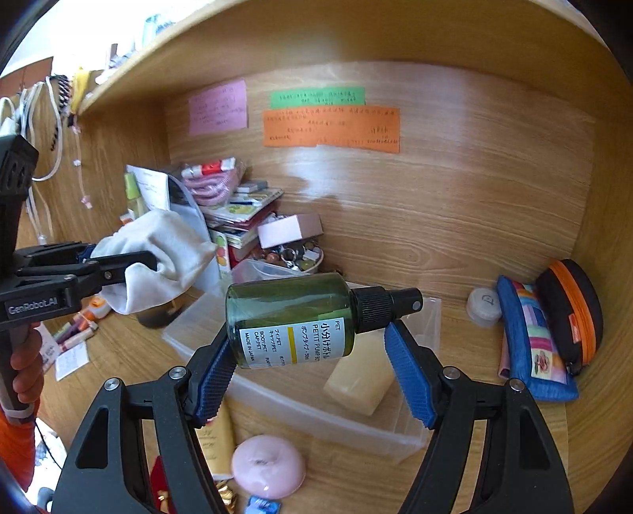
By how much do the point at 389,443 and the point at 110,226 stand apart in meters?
0.533

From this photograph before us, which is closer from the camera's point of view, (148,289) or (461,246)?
(148,289)

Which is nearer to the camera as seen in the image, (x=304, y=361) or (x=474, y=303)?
(x=304, y=361)

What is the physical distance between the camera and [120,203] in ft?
1.176

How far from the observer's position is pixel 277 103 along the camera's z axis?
31.1 cm

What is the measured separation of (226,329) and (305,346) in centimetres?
3.6

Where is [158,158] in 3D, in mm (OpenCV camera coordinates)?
(-334, -226, 417)

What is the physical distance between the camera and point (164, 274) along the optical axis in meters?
0.144

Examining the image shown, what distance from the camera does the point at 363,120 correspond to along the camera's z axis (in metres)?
0.284

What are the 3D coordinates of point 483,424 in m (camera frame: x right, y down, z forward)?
(0.185, 0.175, 0.172)

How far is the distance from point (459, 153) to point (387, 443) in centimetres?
33.0

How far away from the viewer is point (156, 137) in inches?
15.44

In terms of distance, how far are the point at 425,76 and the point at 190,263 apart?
334 millimetres

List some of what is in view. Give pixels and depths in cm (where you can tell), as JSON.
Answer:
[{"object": "black ribbed pump cap", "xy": [380, 307], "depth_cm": 10.5}, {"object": "pale yellow block", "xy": [358, 382], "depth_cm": 19.1}, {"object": "blue patchwork fabric pouch", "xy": [530, 344]}, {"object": "round pink dish", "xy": [269, 467], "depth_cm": 13.8}, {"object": "clear plastic storage bin", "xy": [317, 411]}, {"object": "orange zip", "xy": [581, 310]}]

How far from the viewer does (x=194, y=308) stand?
25.1cm

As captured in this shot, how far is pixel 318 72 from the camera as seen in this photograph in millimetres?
263

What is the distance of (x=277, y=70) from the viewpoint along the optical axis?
0.913 feet

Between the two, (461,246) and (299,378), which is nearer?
(299,378)
